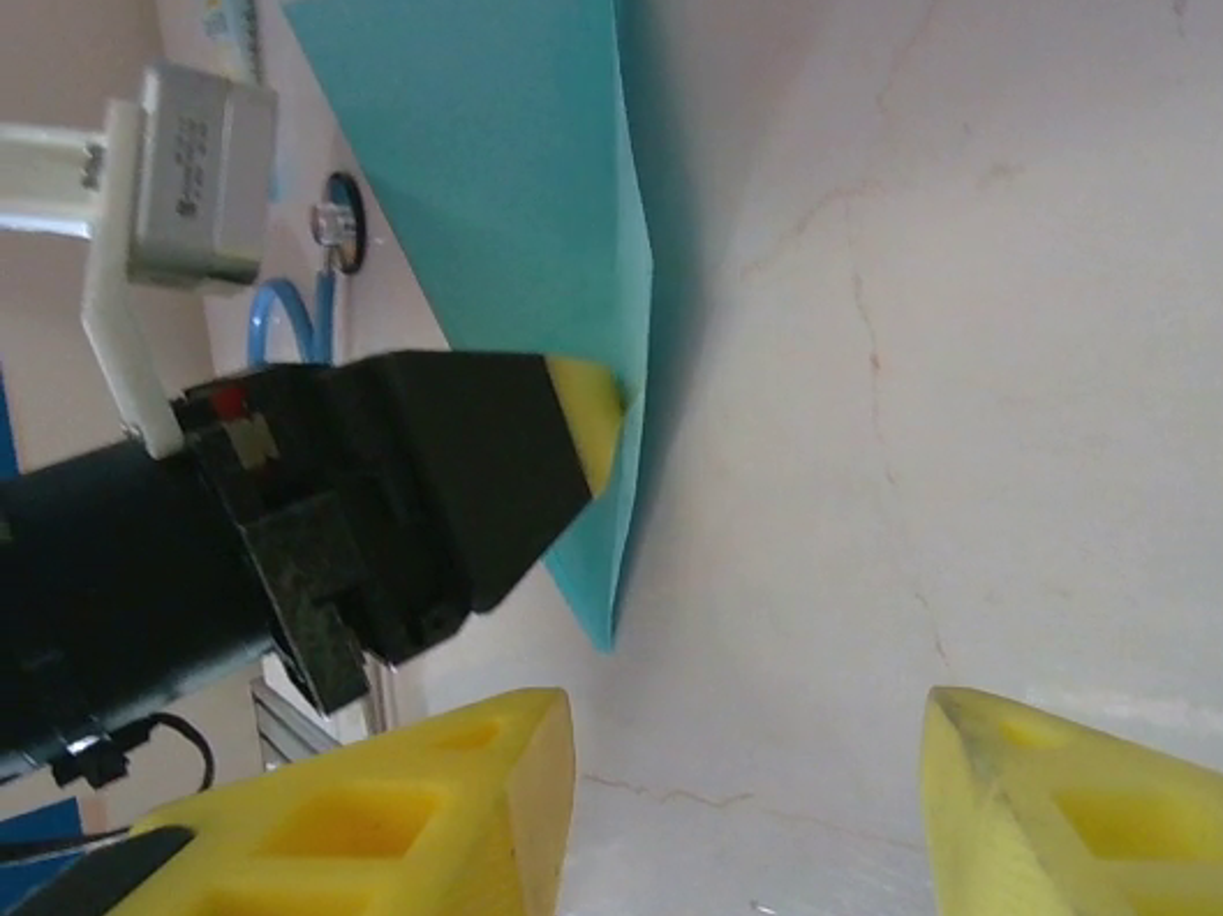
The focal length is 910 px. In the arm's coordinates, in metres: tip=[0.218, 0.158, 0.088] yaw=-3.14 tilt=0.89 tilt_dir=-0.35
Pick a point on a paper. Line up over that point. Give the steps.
Paper: pixel (495, 58)
Where the gripper would land: (1132, 553)
Gap right in the picture ≈ -0.195 m
Gap up in the picture ≈ 0.099 m
Picture right, in the arm's axes = (cos(yaw), sin(yaw)) = (cos(-3.14), sin(-3.14)) = (-1.000, -0.002)
Picture up, in the arm's axes = (-sin(yaw), cos(yaw)) = (0.002, -1.000)
Move = gap right × picture right + gap up × picture up = -0.195 × (-1.000, -0.002) + 0.099 × (0.002, -1.000) = (0.195, -0.099) m
Goal = tip + move = (0.218, 0.158) + (0.195, -0.099) = (0.413, 0.059) m
Length of the move = √(0.195² + (-0.099)²) = 0.219 m
Already lined up (within 0.02 m)? 0.219 ≥ 0.02, so no
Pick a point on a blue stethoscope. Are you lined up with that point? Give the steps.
Blue stethoscope: pixel (336, 220)
Where the gripper would land: (1132, 553)
Gap right in the picture ≈ -0.362 m
Gap up in the picture ≈ 0.054 m
Picture right, in the arm's axes = (cos(yaw), sin(yaw)) = (cos(-3.14), sin(-3.14)) = (-1.000, -0.002)
Picture up, in the arm's axes = (-sin(yaw), cos(yaw)) = (0.002, -1.000)
Move = gap right × picture right + gap up × picture up = -0.362 × (-1.000, -0.002) + 0.054 × (0.002, -1.000) = (0.362, -0.053) m
Goal = tip + move = (0.218, 0.158) + (0.362, -0.053) = (0.580, 0.105) m
Length of the move = √(0.362² + (-0.053)²) = 0.366 m
Lined up (within 0.02 m)? 0.366 ≥ 0.02, so no
